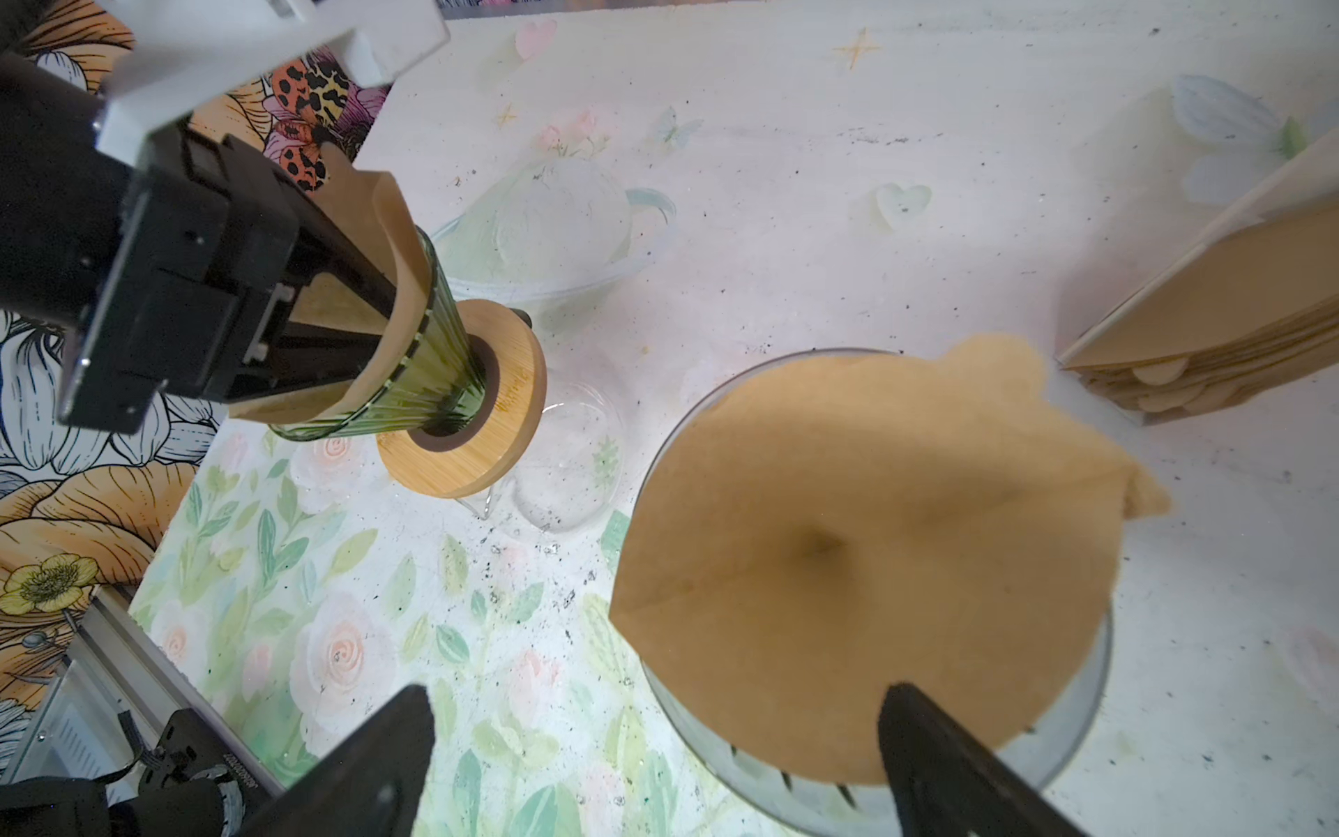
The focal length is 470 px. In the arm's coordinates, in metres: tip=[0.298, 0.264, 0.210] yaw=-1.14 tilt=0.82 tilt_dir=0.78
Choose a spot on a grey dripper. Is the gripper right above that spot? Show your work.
Grey dripper: pixel (1072, 740)
Where the gripper would land: (679, 692)
Gap right in the picture ≈ 0.079 m
Gap up in the picture ≈ -0.007 m
Picture right, in the arm's axes = (cos(yaw), sin(yaw)) = (cos(-1.14), sin(-1.14)) = (0.418, -0.909)
Picture up, in the arm's axes = (-sin(yaw), cos(yaw)) = (0.909, 0.418)
Move = gap right × picture right + gap up × picture up = 0.079 × (0.418, -0.909) + (-0.007) × (0.909, 0.418) = (0.027, -0.075) m
New position = tip + move = (0.298, 0.264) + (0.027, -0.075) = (0.325, 0.189) m
Length of the move = √(0.027² + (-0.075)²) = 0.080 m
Lined up (within 0.02 m)? 0.080 ≥ 0.02, so no
